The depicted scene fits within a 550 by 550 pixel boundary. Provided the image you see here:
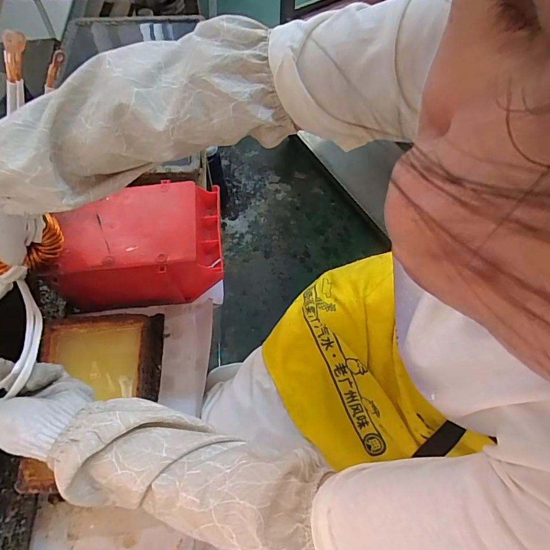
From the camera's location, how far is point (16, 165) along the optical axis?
29.3 centimetres

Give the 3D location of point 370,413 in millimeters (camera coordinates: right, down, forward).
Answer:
(122, 176, 480)

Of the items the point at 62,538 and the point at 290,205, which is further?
the point at 290,205

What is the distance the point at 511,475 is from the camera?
0.644ft

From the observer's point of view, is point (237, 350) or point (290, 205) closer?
point (237, 350)

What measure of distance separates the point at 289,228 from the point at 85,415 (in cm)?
131.5

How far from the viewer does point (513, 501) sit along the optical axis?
0.189 metres

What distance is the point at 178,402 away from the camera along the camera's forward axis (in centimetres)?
51.1

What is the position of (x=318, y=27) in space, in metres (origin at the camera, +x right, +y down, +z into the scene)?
(0.031, -0.173, 0.263)

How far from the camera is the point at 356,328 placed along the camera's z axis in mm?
509

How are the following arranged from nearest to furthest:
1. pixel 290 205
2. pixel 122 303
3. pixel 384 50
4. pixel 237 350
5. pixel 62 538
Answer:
pixel 384 50 < pixel 62 538 < pixel 122 303 < pixel 237 350 < pixel 290 205

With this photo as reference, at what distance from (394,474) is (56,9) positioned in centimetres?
145.2

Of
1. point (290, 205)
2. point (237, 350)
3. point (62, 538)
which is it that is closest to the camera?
point (62, 538)

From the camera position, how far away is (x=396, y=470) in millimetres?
253

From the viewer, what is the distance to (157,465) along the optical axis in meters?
0.307

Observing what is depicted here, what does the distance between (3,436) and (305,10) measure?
5.224 feet

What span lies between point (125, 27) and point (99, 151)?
69.6 cm

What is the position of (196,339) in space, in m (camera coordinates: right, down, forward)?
(-0.115, 0.094, 0.549)

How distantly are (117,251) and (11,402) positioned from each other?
0.696ft

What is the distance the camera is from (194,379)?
52.0 centimetres

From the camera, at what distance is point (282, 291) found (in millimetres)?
1450

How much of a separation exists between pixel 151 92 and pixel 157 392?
0.392 m

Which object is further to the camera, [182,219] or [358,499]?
[182,219]
